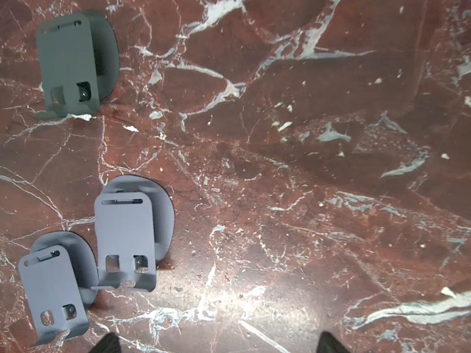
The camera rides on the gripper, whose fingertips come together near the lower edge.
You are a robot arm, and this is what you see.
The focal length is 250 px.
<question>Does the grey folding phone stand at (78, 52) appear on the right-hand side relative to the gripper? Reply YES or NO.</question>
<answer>NO</answer>
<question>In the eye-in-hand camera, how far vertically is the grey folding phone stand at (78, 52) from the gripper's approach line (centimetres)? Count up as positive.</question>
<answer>+9.8</answer>
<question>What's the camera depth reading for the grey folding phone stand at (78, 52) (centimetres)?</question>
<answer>22.7</answer>
